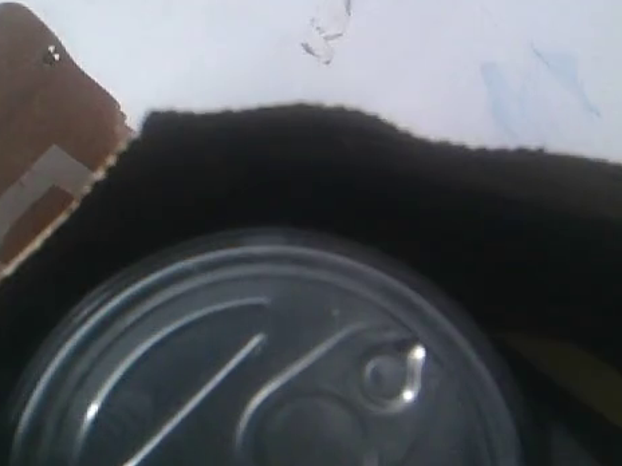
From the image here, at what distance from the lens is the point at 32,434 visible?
0.087m

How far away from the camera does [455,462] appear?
0.299 ft

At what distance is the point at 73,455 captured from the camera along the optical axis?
0.086 meters

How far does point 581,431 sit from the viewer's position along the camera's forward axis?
0.096 m

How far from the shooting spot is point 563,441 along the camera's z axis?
0.095m
